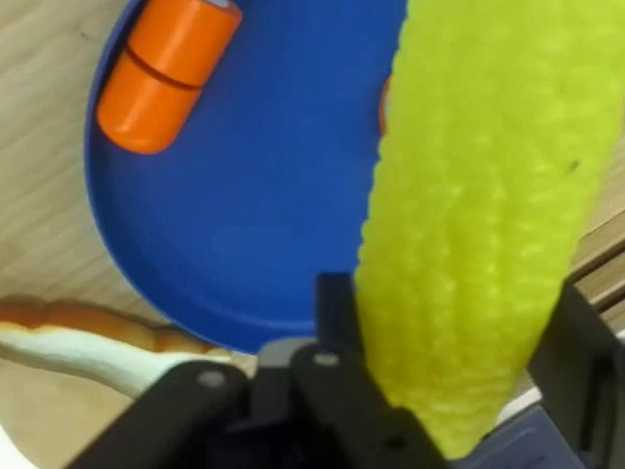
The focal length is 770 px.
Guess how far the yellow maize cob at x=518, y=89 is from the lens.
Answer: Roughly 4.8 in.
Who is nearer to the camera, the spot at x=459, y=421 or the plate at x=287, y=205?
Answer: The spot at x=459, y=421.
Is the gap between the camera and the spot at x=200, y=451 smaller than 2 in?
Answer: No.
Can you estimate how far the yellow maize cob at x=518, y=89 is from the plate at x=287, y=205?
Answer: Roughly 10.3 in.
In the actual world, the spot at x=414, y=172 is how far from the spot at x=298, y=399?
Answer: Roughly 1.8 in.
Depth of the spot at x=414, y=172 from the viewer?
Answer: Roughly 5.3 in.
